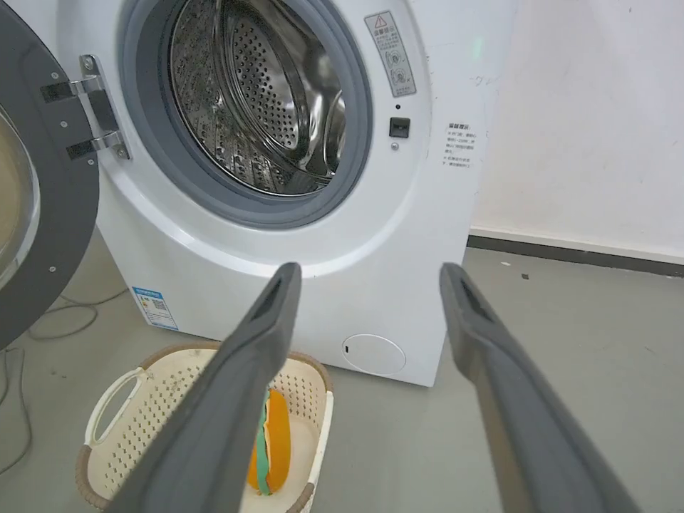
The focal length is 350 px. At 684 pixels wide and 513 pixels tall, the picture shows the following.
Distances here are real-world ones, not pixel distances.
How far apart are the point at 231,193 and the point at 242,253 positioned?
0.321ft

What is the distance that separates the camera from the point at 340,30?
35.4 cm

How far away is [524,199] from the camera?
88.5 centimetres

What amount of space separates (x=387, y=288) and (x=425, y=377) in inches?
8.33

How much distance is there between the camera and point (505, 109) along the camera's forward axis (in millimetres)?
772

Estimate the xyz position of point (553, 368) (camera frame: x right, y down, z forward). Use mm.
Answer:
(428, 228, 682)

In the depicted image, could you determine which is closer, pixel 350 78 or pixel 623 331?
pixel 350 78

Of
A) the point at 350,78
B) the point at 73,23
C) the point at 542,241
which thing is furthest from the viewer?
the point at 542,241

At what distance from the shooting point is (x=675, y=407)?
596mm

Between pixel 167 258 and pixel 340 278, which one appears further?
pixel 167 258

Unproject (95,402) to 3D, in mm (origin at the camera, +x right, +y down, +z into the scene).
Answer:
(-467, 277, 673)

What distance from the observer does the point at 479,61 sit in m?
0.317

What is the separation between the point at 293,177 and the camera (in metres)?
0.874

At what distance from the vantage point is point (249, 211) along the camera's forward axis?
1.761ft

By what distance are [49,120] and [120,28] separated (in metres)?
0.143

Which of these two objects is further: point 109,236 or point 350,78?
point 109,236

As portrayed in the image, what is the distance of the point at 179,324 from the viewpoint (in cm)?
74.5

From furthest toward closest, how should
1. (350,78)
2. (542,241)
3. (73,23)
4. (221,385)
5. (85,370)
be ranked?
(542,241) → (85,370) → (73,23) → (350,78) → (221,385)

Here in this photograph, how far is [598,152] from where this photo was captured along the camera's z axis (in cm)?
76.8

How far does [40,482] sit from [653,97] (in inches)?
52.81

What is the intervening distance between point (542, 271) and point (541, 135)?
368mm

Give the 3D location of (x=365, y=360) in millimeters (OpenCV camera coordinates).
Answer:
(43, 187, 633)

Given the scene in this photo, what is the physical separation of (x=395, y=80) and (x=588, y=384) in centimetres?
67.5
